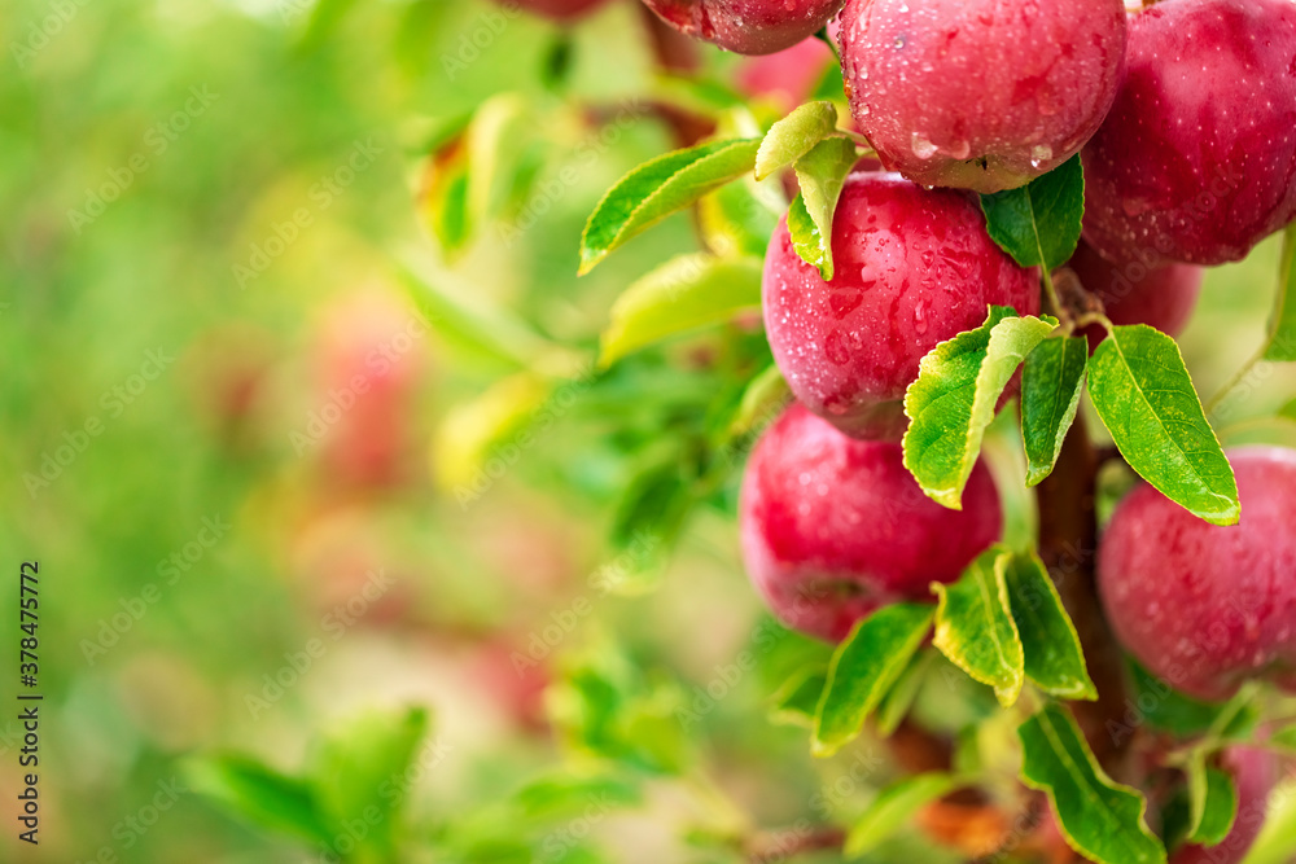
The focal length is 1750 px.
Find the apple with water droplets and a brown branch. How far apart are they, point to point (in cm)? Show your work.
Apple with water droplets: at (884, 297), depth ≈ 48.5 cm
Brown branch: at (1082, 587), depth ≈ 58.7 cm
Gap across the image ≈ 12.0 cm
Depth gap = 58.7 - 48.5 = 10.2 cm
Straight-line distance = √(gap across the image² + depth gap²) = √(12.0² + 10.2²) = 15.7 cm
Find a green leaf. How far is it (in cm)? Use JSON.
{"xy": [963, 399], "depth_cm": 46.5}
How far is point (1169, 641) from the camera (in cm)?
54.6
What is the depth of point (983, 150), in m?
0.466
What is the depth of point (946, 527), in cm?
55.8
